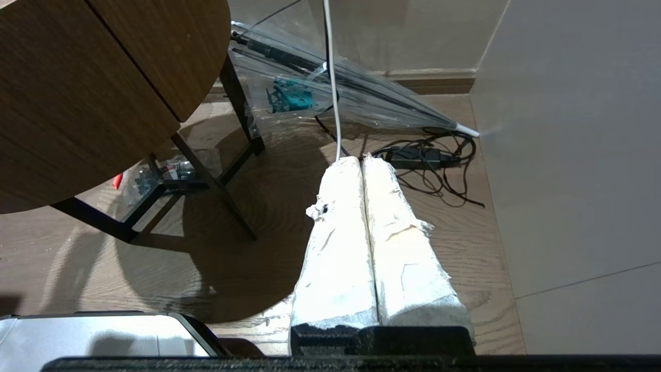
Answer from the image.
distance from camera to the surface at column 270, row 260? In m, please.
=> 0.717 m
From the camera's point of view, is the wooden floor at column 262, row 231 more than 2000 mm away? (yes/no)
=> no
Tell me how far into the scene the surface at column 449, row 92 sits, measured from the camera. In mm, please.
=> 865 mm
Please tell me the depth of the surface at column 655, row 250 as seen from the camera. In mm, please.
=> 348 mm
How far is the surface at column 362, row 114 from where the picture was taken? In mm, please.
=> 789 mm
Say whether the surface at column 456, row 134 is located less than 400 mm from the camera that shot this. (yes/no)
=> no
